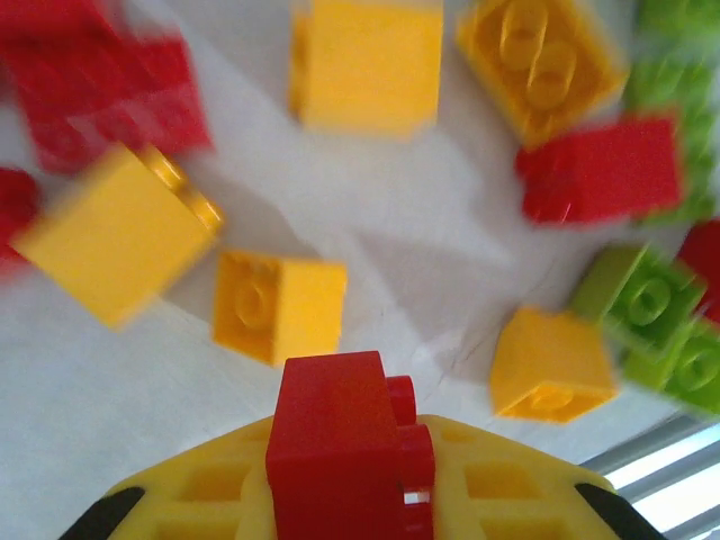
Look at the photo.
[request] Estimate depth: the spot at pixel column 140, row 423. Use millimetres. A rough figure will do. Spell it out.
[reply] one hundred fifty-two millimetres
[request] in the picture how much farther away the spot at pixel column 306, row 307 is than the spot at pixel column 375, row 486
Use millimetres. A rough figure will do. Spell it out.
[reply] seventy millimetres
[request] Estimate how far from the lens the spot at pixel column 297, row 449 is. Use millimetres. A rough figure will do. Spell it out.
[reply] sixty-four millimetres
